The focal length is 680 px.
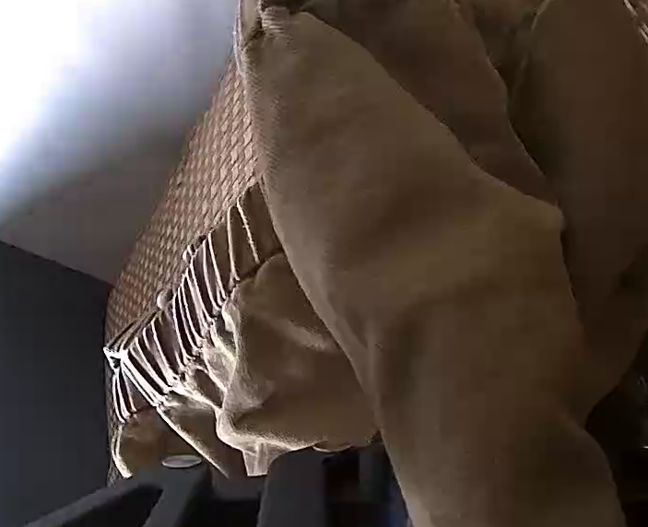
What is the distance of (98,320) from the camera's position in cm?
84.4

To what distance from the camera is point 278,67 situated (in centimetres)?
11.9

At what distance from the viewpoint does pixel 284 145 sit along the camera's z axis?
0.380 ft

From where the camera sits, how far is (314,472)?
0.092 metres

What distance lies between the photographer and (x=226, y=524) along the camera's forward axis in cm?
9.1

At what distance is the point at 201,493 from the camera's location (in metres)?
0.090

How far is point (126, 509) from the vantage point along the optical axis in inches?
3.33

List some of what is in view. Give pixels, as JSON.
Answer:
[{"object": "trousers", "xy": [430, 208]}]

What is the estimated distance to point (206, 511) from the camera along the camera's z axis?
0.089 meters
